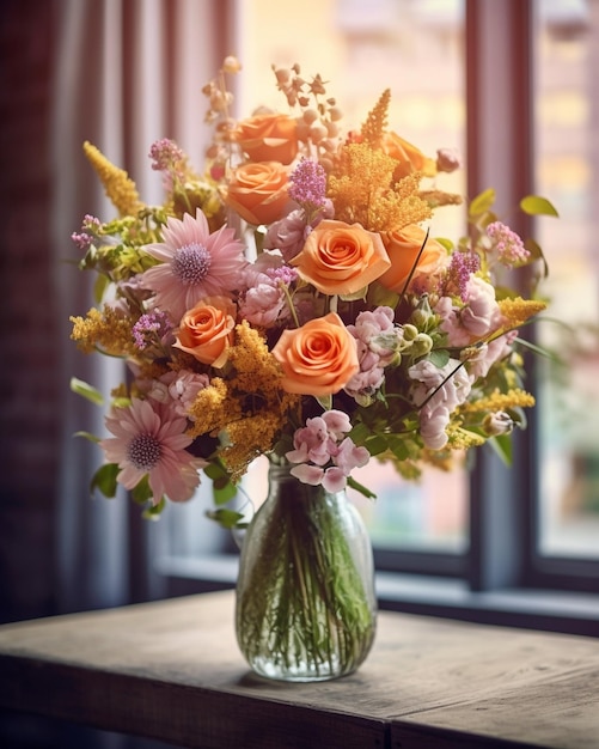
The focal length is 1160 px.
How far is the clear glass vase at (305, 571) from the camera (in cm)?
139.2
